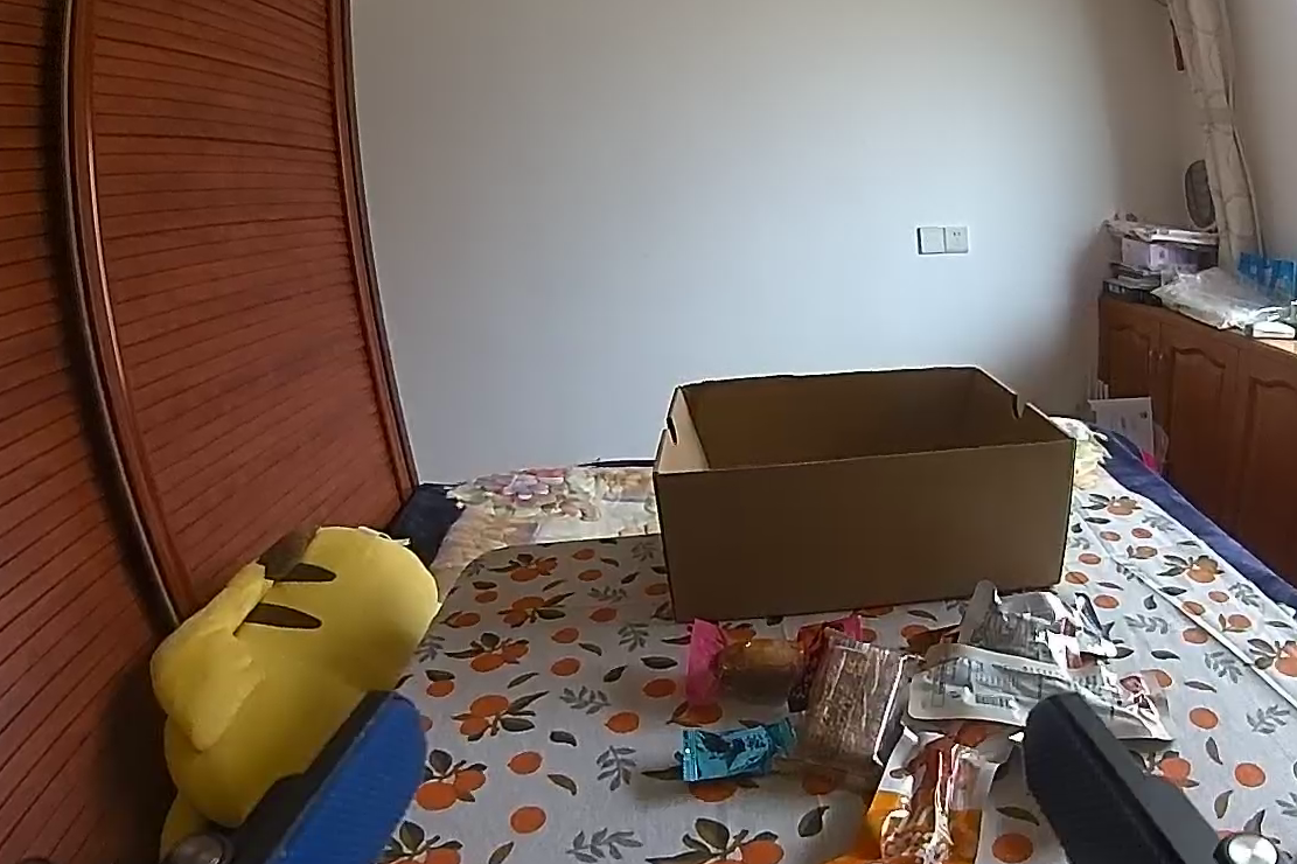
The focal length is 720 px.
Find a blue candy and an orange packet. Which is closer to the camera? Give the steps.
Blue candy: at (732, 752), depth ≈ 37.5 cm
Orange packet: at (908, 841), depth ≈ 30.0 cm
Compare the depths: 30.0 < 37.5
Closer to the camera: orange packet
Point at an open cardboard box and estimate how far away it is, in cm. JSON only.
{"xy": [859, 501], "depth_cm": 48.5}
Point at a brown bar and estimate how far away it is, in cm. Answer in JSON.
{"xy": [855, 695], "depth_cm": 38.4}
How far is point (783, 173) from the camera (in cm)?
204.9
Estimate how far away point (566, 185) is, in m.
2.033
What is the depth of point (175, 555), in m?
0.640
